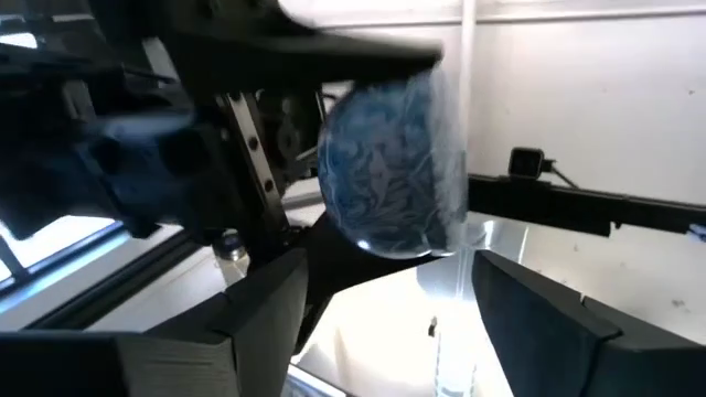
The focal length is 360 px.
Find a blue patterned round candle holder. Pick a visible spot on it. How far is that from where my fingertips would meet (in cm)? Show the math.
Where the fingertips would meet: at (389, 264), depth ≈ 11.0 cm
Blue patterned round candle holder: at (385, 171), depth ≈ 10.2 cm
Ahead = object depth - fingertip depth = 10.2 - 11.0 = -0.8 cm
Right of the fingertips ≈ -0.2 cm
Down from the fingertips ≈ -2.8 cm
Distance = √(ahead² + right² + down²) = √((-0.8)² + (-0.2)² + (-2.8)²) = 2.9 cm
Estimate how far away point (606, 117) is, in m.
1.28
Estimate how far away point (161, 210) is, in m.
0.15
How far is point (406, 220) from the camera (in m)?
0.10
